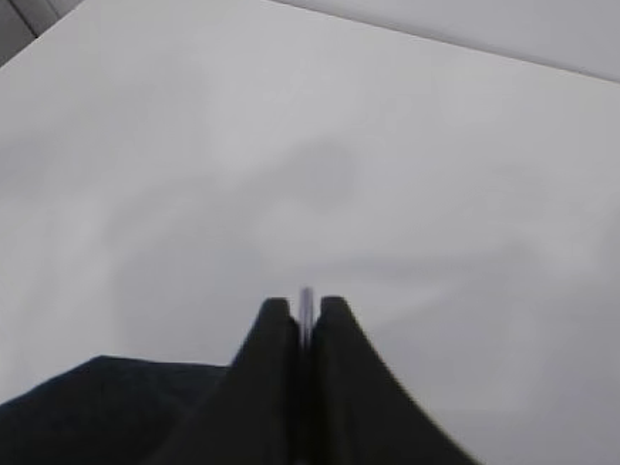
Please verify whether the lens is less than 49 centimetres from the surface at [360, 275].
yes
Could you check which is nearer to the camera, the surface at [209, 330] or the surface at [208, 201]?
the surface at [209, 330]
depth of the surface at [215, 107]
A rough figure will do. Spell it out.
fifty-three centimetres
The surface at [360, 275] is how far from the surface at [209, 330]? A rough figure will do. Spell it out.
nine centimetres
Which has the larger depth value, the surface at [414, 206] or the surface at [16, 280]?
the surface at [16, 280]
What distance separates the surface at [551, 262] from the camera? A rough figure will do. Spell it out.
thirty-five centimetres
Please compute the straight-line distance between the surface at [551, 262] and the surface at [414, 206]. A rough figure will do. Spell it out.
eight centimetres
